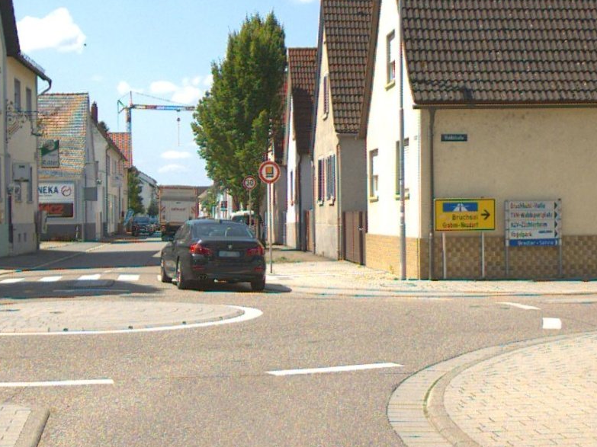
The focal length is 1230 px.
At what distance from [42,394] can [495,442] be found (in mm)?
4044

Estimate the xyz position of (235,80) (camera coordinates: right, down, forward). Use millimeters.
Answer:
(-2828, -6166, 55383)

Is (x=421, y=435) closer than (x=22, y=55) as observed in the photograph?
Yes

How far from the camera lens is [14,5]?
48999 mm

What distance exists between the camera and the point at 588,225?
28.1 metres

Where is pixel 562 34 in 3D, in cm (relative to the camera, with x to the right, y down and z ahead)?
(625, -428, 2920)

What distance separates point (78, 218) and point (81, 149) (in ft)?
14.4

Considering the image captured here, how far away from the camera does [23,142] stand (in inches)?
2147

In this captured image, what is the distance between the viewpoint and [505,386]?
35.0 feet

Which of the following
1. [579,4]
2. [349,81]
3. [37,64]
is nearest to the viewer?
[579,4]

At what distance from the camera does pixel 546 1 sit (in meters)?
29.8

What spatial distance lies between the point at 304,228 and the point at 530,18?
25790 millimetres

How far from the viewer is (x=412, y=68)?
91.9 feet

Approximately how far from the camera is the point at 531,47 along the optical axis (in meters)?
28.9

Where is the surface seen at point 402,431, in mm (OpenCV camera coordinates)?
(748, 1423, 8840)

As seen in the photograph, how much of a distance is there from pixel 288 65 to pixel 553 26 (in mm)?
29455

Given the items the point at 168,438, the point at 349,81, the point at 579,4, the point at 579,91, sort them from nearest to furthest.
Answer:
the point at 168,438, the point at 579,91, the point at 579,4, the point at 349,81

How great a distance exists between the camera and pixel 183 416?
365 inches

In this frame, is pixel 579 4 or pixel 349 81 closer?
pixel 579 4

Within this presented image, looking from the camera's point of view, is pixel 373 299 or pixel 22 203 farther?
pixel 22 203

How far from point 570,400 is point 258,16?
156 ft

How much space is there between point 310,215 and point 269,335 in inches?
1394

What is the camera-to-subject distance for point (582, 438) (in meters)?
8.23
